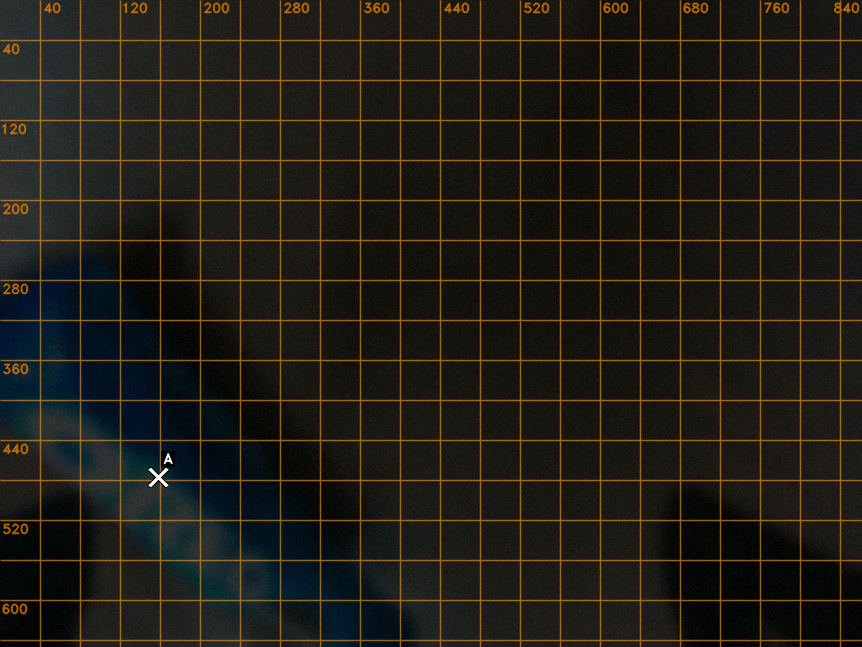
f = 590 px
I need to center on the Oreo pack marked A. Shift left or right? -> left
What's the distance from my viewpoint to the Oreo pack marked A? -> 154 mm
